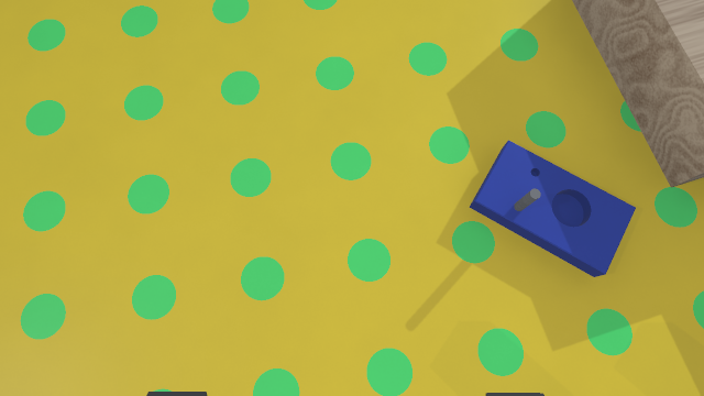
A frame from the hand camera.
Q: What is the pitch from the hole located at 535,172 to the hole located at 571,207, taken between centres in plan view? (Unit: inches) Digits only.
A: 0.9
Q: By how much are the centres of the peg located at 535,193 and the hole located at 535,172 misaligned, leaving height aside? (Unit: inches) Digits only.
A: 0.8
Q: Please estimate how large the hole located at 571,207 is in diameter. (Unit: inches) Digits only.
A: 0.7
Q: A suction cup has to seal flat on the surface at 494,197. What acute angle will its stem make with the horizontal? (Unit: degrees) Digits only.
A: 90
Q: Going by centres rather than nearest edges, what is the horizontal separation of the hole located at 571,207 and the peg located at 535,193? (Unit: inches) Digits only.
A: 1.0
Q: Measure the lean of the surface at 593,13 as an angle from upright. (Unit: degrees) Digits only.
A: 0
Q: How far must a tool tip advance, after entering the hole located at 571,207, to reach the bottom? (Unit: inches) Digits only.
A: 0.3
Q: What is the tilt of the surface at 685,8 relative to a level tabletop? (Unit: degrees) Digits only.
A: 0
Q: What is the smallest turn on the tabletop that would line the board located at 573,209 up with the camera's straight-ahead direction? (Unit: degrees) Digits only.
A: 58
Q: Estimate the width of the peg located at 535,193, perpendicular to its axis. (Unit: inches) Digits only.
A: 0.2
